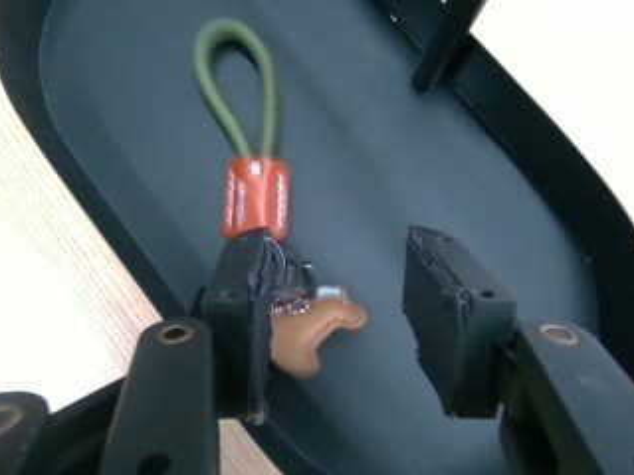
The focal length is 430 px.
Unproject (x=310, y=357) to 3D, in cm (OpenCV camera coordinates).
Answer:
(-0.3, 4.6, 16.7)

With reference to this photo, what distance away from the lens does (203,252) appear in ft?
0.587

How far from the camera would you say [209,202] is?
7.16 inches

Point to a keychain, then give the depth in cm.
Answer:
(256, 198), 17.3 cm

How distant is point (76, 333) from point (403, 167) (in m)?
0.153

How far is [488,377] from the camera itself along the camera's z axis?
7.5cm

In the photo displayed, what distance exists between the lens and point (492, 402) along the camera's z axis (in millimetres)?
76

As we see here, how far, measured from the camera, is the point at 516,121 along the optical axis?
17.4 cm

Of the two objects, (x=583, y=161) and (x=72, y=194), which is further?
(x=72, y=194)

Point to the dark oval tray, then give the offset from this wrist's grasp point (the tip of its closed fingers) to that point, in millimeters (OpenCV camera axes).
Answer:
(496,169), offset (72, -36, 74)

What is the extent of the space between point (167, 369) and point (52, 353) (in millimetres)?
144

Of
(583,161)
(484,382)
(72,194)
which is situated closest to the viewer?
(484,382)

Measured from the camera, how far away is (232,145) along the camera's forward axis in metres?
0.186

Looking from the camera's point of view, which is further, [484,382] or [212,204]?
[212,204]

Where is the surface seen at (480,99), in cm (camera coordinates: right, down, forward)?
(6.9, -5.8, 18.3)

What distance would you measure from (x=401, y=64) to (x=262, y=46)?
0.062m

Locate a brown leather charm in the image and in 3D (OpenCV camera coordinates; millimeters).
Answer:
(319, 331), at (1, 37, 168)

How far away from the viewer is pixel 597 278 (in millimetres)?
178

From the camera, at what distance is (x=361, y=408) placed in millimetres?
171

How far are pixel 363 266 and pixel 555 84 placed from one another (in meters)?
0.120
